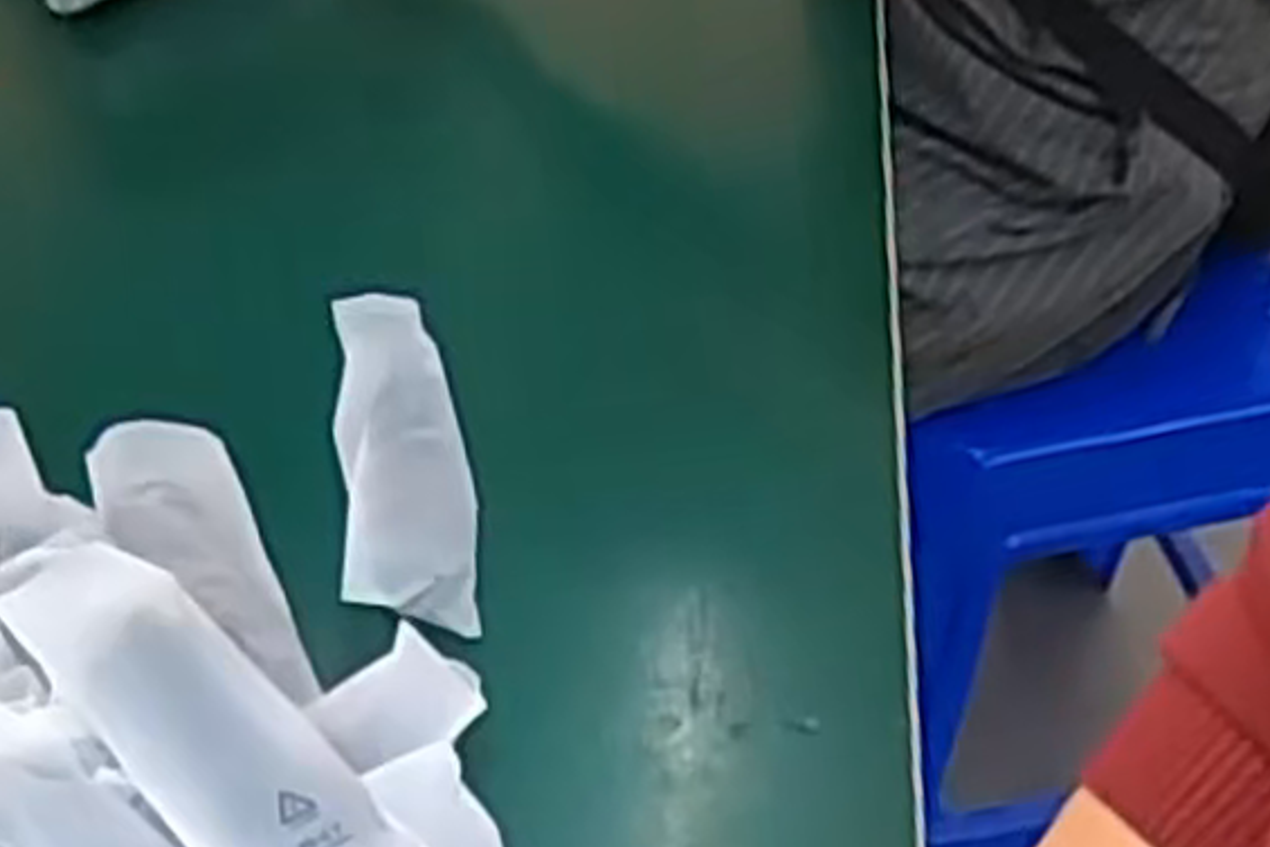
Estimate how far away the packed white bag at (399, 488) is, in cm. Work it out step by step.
Endpoints: (395, 295), (414, 623)
Physical size: about 13.0 cm
Size in the image = sqrt((414 - 395)^2 + (623 - 295)^2) = 329 px
Focal length: about 1730 px
Depth = focal length * physical size / size in the image = 1730 * 13.0 / 329 = 68.4 cm
